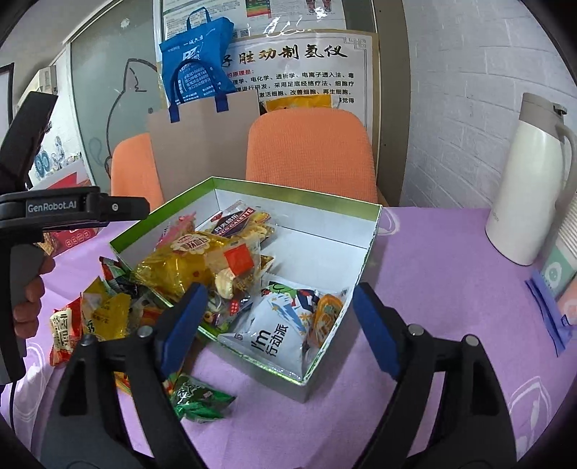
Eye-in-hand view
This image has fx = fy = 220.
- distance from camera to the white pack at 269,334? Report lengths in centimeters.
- roughly 16 cm
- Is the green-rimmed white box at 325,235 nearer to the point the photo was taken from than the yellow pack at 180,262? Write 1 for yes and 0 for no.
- 0
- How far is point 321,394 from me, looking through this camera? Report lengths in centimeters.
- roughly 14 cm
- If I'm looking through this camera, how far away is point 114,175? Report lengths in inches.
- roughly 32 in
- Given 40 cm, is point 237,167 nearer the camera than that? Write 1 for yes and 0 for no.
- 0
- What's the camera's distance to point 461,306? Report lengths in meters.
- roughly 0.18 m
